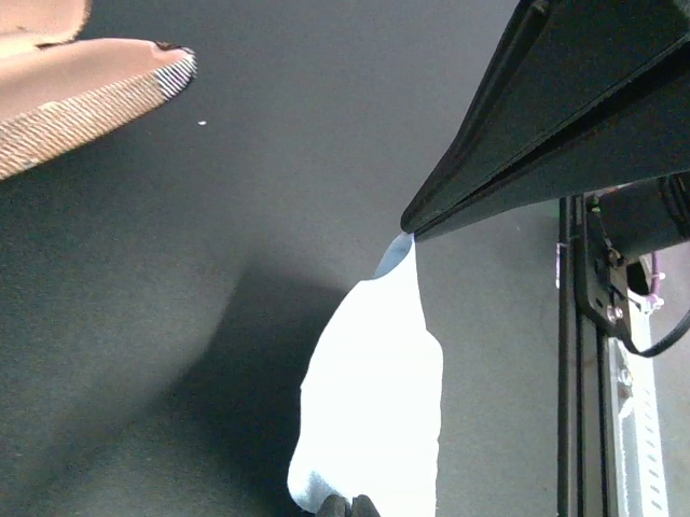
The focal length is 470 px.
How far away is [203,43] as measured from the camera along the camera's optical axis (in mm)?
216

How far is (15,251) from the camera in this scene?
0.143 m

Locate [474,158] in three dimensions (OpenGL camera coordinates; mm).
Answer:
(30, 23, -110)

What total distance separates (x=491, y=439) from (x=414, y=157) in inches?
6.61

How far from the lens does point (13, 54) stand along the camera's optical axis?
0.152m

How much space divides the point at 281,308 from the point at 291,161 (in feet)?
0.243

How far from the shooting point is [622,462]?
317 millimetres

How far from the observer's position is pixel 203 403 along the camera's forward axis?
16.3 cm

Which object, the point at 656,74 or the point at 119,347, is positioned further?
the point at 119,347

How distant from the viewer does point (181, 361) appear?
0.535 ft

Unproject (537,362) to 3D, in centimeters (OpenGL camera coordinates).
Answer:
(12.4, -6.7, -30.0)

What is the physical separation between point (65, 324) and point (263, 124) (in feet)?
0.406

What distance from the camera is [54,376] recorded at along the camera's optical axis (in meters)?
0.139

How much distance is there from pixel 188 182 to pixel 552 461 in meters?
0.256

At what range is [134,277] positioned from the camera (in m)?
0.162

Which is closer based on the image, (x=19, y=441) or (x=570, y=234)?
(x=19, y=441)

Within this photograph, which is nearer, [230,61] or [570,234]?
[230,61]
